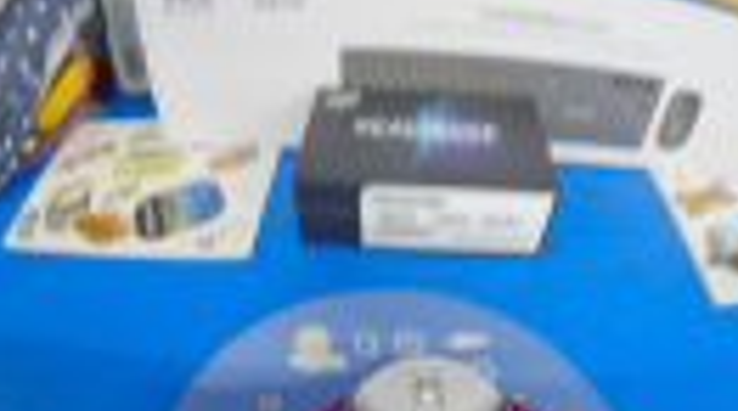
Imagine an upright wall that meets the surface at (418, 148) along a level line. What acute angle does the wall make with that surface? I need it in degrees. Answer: 89
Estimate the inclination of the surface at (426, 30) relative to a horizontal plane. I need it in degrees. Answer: 88
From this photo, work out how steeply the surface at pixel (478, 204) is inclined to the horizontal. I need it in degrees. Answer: 86
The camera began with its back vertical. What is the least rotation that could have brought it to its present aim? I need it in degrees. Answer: 44
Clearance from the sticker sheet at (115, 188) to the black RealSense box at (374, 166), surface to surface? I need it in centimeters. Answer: 3.3
